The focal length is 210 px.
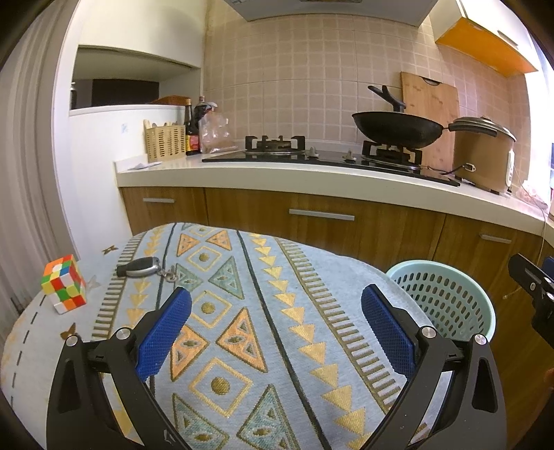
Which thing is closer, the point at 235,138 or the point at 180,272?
the point at 180,272

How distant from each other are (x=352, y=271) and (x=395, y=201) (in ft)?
0.649

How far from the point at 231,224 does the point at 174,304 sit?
0.460m

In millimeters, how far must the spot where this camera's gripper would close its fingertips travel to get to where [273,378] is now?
100

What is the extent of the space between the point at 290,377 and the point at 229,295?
0.128 m

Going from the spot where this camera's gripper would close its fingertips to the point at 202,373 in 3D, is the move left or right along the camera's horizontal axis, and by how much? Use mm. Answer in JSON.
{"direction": "left", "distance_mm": 68}

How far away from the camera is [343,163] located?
479 millimetres

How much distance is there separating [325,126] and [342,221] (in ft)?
2.062

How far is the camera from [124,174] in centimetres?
56.7

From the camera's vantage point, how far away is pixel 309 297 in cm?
25.1

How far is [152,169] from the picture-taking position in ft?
1.756

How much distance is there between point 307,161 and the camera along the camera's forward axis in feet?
1.634

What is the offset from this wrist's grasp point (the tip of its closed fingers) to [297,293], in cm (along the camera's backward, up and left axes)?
(-12.7, -4.5, -2.6)

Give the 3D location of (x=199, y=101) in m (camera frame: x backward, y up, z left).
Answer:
(-0.866, 0.633, 0.385)

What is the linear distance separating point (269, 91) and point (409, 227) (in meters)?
0.874

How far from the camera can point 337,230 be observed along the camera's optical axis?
18.32 inches

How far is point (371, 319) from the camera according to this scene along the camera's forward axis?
94 mm

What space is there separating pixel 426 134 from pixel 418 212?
0.272 metres

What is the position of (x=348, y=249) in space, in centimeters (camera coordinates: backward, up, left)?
(-47.7, -4.7, -16.8)

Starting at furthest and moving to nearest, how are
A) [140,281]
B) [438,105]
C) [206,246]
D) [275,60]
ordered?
1. [275,60]
2. [438,105]
3. [206,246]
4. [140,281]

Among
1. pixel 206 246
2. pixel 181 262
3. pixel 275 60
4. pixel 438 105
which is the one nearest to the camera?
pixel 181 262

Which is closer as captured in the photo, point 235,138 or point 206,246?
point 206,246

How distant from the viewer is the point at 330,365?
165mm

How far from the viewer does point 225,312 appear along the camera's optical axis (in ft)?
0.742

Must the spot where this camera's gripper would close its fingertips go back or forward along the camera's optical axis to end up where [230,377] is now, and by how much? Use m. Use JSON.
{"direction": "forward", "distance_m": 0.022}

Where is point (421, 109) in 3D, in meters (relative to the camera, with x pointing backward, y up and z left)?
(-0.671, 0.532, -0.646)

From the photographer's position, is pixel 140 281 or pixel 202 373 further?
pixel 140 281
